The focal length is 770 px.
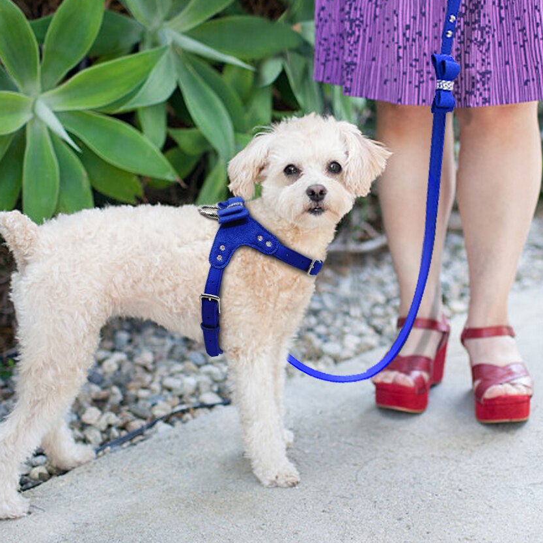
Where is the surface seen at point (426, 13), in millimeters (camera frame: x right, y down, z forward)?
(447, -741, 2222)

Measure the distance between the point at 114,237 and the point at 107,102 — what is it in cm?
58

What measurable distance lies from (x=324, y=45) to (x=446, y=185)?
601 millimetres

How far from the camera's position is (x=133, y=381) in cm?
291

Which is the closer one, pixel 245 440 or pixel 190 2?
pixel 245 440

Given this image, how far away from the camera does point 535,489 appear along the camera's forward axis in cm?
202

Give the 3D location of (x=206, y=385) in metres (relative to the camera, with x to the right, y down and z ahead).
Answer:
(-0.24, 0.42, 2.85)

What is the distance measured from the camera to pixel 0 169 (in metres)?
2.44

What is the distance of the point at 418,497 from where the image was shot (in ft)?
6.63

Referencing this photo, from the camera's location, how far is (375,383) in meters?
2.51

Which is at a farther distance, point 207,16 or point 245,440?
point 207,16

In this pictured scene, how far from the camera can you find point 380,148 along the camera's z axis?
211 centimetres

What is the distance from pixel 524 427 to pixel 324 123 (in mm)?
1117

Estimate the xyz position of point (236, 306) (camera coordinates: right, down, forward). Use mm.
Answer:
(-93, 95, 2077)

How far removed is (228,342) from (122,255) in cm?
37

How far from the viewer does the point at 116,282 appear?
6.59 ft

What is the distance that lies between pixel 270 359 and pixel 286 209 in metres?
0.45

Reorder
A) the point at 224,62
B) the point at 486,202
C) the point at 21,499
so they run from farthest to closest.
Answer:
1. the point at 224,62
2. the point at 486,202
3. the point at 21,499

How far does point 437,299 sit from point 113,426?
1.17m

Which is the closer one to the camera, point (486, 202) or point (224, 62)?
point (486, 202)

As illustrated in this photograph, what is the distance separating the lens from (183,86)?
2.64m

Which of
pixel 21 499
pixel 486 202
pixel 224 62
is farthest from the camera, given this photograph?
pixel 224 62

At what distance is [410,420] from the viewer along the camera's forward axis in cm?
245
